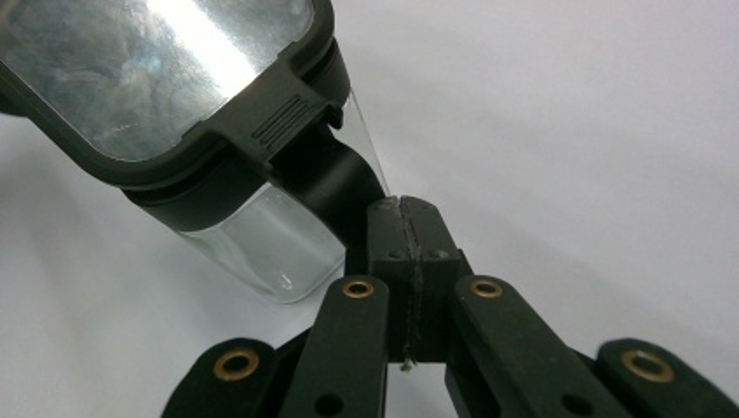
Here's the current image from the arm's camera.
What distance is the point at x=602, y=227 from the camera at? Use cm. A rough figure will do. 14
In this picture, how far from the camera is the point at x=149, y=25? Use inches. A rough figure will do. 4
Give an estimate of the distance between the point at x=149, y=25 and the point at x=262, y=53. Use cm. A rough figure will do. 3
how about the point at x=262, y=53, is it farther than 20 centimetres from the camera No
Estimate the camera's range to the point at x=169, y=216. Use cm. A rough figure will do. 10
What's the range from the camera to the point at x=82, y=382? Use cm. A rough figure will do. 16
